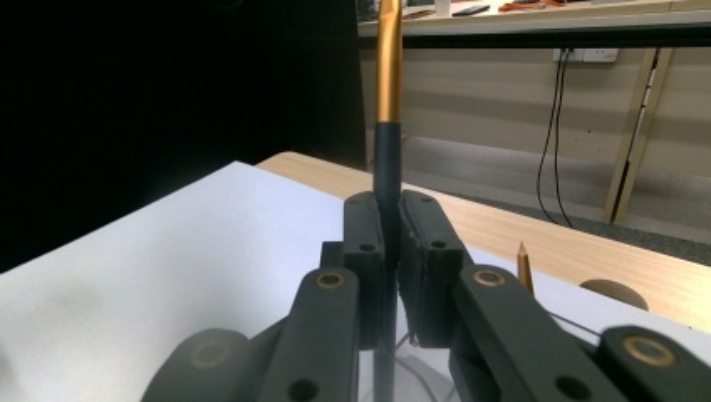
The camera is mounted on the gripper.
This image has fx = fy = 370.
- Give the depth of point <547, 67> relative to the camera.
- 119.7 cm
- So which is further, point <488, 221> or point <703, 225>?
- Point <703, 225>
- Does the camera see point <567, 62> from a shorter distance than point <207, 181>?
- No
